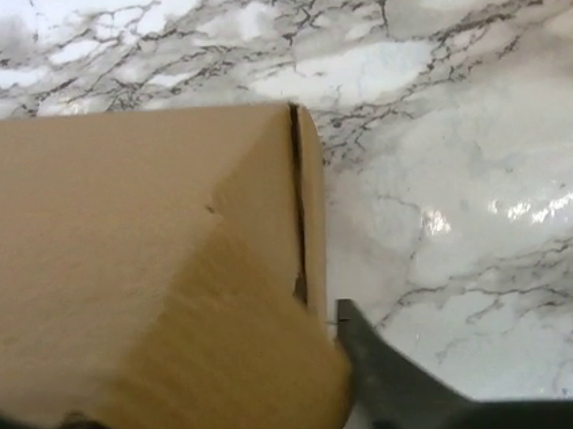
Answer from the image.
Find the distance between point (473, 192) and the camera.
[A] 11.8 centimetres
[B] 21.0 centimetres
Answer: B
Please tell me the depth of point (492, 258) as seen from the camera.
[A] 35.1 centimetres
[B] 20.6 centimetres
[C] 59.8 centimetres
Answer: B
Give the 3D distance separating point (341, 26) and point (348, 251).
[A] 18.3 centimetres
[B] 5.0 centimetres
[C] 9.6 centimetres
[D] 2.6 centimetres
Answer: C
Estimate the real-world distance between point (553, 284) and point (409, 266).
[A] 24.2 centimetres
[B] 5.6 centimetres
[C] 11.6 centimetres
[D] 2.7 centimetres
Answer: B
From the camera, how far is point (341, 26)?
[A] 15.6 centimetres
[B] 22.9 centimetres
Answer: B
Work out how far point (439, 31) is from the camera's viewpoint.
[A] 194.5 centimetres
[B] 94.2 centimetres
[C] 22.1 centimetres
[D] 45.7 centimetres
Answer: C
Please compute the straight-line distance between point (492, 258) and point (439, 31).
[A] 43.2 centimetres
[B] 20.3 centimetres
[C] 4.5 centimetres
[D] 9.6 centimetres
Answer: D
